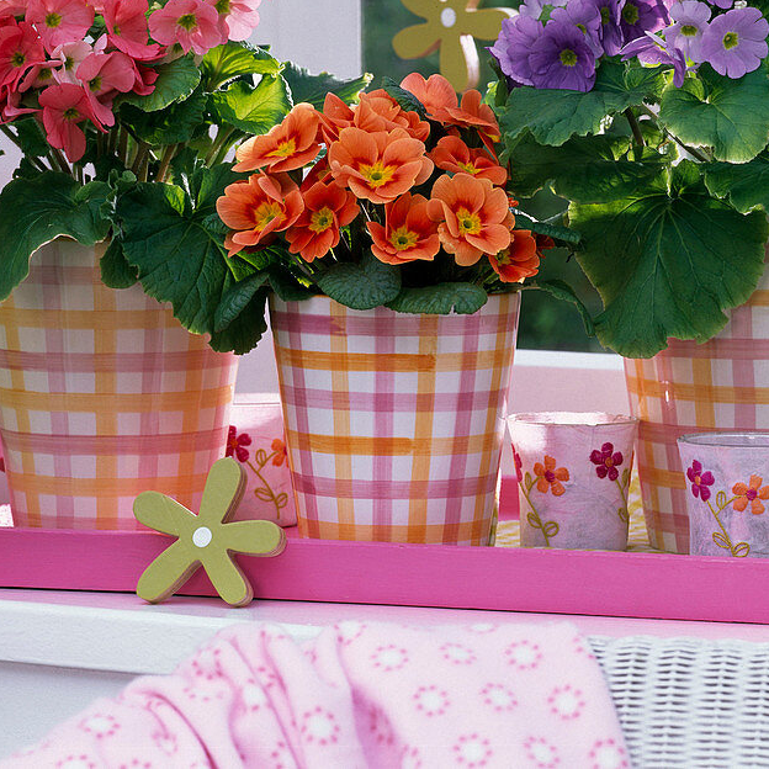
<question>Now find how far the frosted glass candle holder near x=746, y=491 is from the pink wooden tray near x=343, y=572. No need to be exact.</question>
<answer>approx. 8 inches</answer>
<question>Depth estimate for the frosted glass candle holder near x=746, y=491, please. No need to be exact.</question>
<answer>approx. 44 inches</answer>
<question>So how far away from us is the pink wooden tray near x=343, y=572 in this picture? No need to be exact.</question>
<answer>approx. 45 inches</answer>
